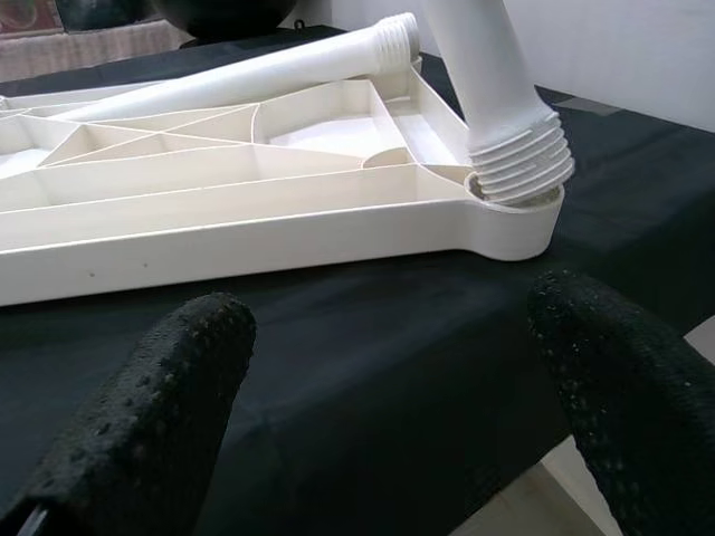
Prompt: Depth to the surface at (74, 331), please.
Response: I'd say 22.5 centimeters.

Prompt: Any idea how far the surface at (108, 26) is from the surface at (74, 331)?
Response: They're about 107.6 centimeters apart.

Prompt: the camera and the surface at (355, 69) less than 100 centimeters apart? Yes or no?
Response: yes

